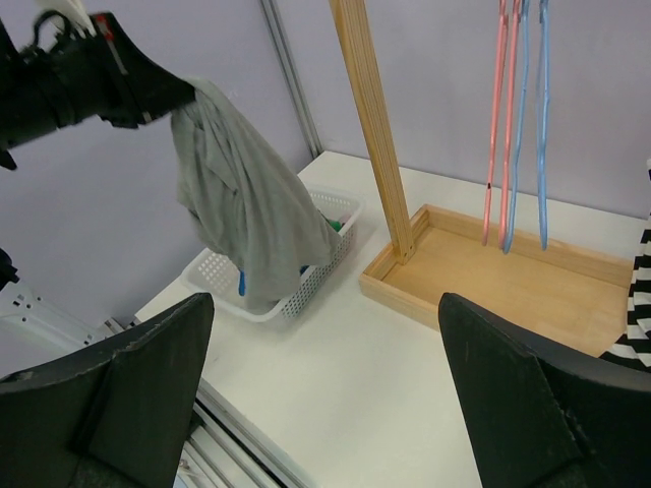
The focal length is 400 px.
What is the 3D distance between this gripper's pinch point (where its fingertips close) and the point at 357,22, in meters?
0.455

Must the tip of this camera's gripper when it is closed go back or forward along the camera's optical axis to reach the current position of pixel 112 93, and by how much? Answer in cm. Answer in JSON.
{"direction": "forward", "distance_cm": 21.3}

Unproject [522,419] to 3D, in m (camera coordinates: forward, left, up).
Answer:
(0.086, -0.042, -0.037)

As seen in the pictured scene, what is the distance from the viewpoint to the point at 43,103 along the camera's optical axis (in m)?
0.324

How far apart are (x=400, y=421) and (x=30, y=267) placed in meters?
0.742

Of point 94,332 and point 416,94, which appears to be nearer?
point 94,332

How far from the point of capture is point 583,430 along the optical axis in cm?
6.5

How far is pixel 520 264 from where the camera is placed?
72.8cm

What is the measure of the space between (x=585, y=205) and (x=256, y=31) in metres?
0.838

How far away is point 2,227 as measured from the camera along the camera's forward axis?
0.709 meters

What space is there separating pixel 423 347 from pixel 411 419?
0.123 m

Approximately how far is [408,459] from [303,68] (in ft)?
3.032

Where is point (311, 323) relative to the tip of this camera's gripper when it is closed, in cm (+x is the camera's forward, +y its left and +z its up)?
(61.2, 3.2, -12.5)

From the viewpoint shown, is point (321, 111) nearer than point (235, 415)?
No

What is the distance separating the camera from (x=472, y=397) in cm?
11.6

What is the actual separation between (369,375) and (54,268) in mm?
661

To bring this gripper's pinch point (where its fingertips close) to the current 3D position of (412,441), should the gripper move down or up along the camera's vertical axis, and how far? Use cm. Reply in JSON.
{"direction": "down", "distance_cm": 25.7}

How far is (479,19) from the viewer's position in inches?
26.76

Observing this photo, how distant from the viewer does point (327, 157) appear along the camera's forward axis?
3.884ft

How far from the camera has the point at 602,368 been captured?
7.8 cm

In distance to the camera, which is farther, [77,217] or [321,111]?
[321,111]

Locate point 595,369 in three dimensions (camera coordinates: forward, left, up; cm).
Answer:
(7.6, -5.1, -2.3)

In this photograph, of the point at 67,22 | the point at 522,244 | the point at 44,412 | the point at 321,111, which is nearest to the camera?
the point at 44,412

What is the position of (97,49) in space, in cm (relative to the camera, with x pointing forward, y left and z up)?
(34.3, 20.3, 17.4)

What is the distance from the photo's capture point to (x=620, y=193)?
0.732m

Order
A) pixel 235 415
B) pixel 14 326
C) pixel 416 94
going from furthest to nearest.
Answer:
pixel 416 94 → pixel 235 415 → pixel 14 326

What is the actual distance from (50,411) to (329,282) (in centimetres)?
76.6
